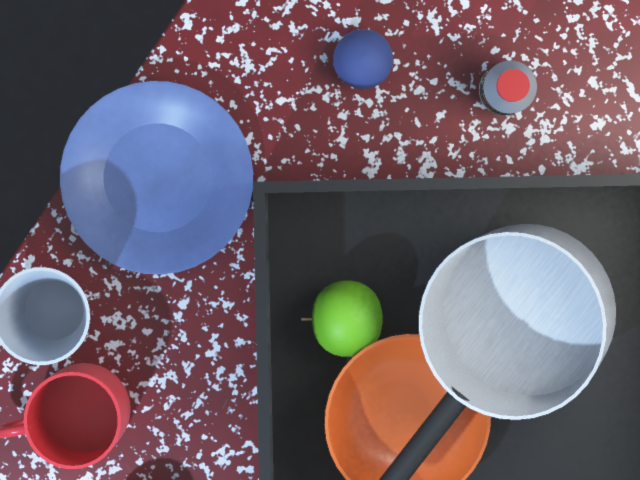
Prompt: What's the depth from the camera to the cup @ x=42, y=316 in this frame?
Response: approx. 2.23 meters

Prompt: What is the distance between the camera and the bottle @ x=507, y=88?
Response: approx. 2.12 meters

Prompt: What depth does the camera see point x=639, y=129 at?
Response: approx. 2.23 meters

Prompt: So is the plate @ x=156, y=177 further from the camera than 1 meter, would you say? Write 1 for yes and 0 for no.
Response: 1

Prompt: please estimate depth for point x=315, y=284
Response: approx. 2.23 meters

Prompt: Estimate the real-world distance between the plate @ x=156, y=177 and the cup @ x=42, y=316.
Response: approx. 0.17 meters

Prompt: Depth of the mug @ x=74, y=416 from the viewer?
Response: approx. 2.24 meters

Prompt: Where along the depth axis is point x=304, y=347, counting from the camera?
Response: approx. 2.23 meters

